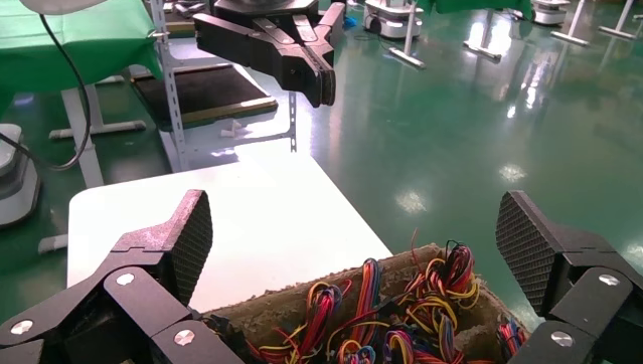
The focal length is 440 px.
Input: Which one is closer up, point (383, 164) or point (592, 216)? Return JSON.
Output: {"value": "point (592, 216)"}
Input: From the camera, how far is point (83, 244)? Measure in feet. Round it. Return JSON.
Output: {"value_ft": 3}
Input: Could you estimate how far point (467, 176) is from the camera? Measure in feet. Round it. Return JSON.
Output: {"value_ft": 8}
